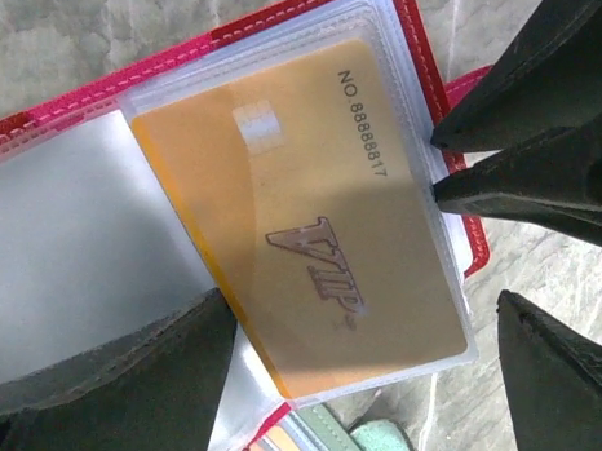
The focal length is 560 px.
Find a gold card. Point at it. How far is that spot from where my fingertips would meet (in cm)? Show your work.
Where the fingertips would meet: pixel (363, 300), depth ~ 14.9 cm
Gold card: pixel (275, 153), depth ~ 12.6 cm
Forward = object depth - fingertip depth = 12.6 - 14.9 = -2.3 cm
Right of the fingertips ~ -1.9 cm
Down from the fingertips ~ -3.6 cm
Straight-line distance = sqrt(forward**2 + right**2 + down**2) = sqrt((-2.3)**2 + (-1.9)**2 + (-3.6)**2) = 4.7 cm
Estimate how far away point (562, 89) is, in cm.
12.4
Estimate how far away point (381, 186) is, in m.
0.130
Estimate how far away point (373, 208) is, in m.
0.133
